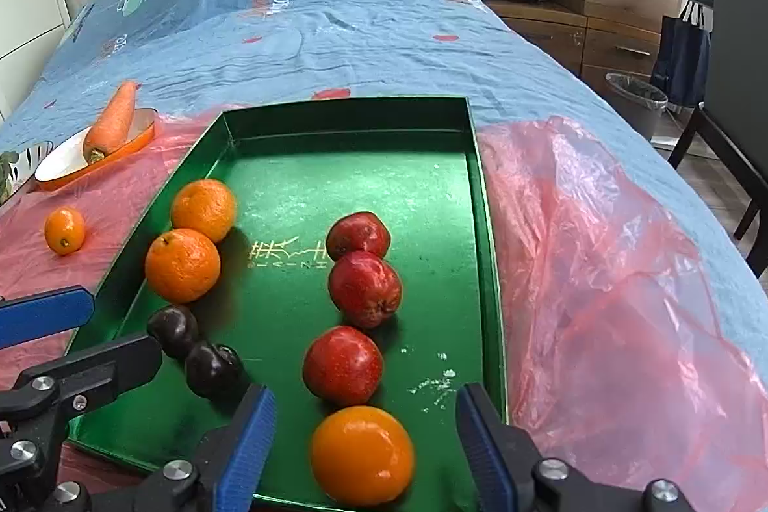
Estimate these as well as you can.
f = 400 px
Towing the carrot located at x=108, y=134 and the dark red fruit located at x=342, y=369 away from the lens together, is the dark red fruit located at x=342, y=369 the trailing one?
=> Yes.
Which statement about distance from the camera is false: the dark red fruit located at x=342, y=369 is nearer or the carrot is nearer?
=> The carrot is nearer.
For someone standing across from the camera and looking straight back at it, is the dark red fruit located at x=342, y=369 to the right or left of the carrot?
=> Left.
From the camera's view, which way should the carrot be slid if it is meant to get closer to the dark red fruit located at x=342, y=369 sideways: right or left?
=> Right.
